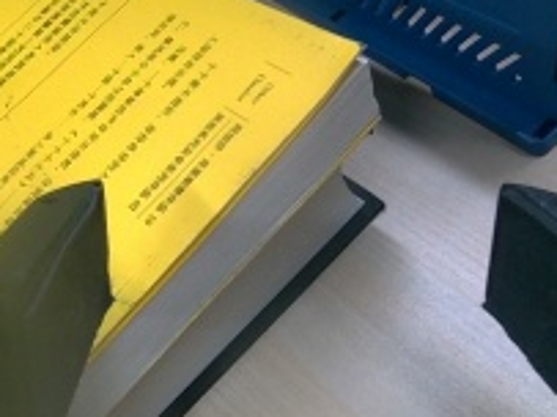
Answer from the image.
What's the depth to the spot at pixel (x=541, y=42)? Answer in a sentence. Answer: It's roughly 14.5cm from the lens.
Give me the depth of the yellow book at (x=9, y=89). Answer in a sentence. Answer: The depth is 15.6cm.
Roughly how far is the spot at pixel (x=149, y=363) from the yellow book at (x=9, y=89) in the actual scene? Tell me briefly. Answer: Close to 8.5cm.
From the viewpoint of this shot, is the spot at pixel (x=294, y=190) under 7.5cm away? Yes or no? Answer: No
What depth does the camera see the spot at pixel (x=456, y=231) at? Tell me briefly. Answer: About 16.2cm from the camera.
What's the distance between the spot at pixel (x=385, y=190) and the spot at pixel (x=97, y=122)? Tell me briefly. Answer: 8.3cm
